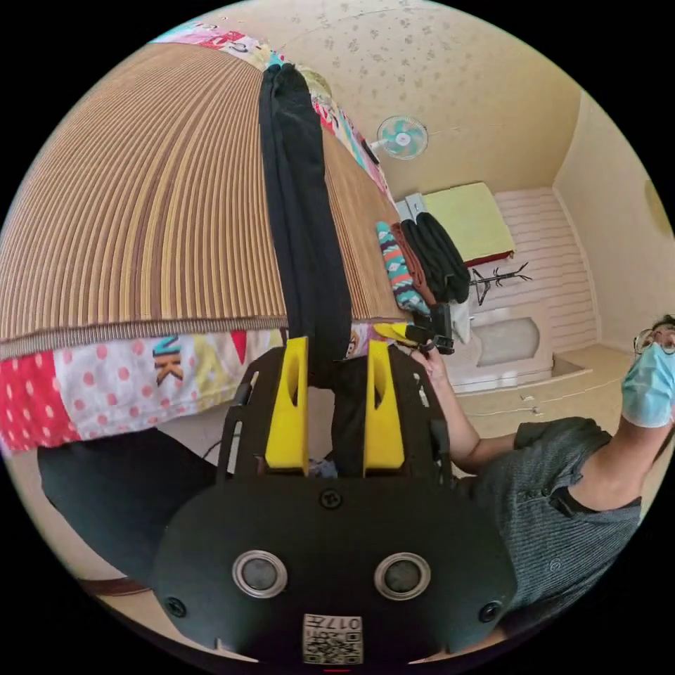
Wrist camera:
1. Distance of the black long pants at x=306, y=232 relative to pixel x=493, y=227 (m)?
2.52 meters
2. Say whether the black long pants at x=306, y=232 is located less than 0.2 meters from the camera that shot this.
No
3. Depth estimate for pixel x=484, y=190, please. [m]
1.57 meters
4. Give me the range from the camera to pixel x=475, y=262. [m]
1.92 meters
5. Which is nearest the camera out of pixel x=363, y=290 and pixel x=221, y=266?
Pixel x=221, y=266
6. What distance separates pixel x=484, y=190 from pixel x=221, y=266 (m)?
2.93 meters
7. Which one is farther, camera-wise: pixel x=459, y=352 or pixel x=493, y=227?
Pixel x=459, y=352
